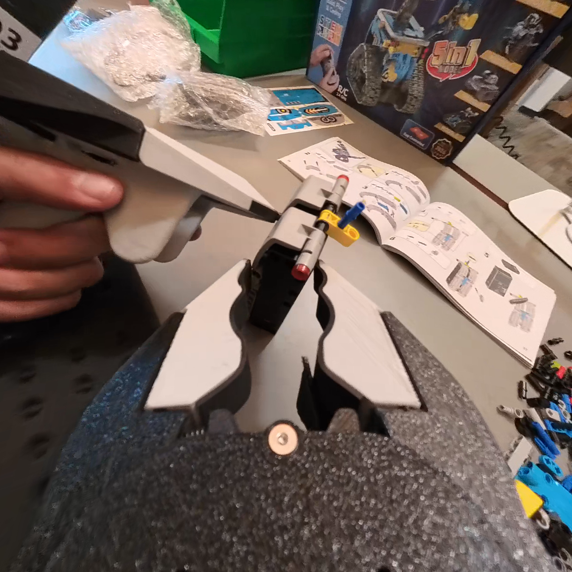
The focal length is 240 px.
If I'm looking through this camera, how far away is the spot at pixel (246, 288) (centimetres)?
12.8cm
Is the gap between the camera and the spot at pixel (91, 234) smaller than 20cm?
Yep
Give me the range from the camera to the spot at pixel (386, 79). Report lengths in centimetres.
38.3cm
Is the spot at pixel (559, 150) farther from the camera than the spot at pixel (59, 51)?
Yep
